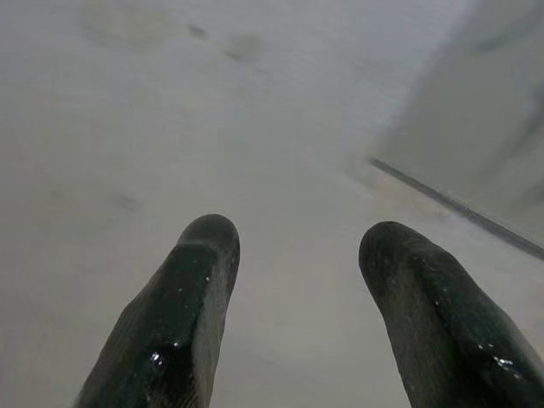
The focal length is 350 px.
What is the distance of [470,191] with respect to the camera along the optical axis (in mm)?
322

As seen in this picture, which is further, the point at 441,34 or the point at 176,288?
the point at 441,34

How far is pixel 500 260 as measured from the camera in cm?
35.1

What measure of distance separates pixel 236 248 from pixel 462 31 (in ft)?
0.901

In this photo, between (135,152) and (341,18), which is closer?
(341,18)

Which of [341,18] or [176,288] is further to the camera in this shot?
[341,18]

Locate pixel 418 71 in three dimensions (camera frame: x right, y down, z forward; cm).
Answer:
(12.1, -10.9, 28.6)

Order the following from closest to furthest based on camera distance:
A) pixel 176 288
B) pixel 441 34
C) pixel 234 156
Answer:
pixel 176 288 → pixel 441 34 → pixel 234 156

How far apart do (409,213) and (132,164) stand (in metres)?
0.281

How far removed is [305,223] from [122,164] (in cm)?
19.7

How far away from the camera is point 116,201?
38.1 cm

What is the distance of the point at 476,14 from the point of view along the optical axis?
0.861 ft

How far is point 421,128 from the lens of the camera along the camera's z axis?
0.304 metres

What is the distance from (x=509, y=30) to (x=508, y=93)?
47 mm

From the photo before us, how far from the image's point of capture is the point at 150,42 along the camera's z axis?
30.6 cm

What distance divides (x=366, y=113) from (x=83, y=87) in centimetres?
26.2

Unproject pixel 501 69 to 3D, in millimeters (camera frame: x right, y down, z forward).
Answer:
(183, -107, 275)

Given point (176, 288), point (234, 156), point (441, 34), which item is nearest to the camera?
point (176, 288)

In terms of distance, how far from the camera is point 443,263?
72 millimetres

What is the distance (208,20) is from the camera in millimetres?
293

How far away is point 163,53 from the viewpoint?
30.8 centimetres

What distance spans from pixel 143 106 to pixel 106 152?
66 millimetres

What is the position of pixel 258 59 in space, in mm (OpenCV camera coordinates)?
(-11, -123, 301)
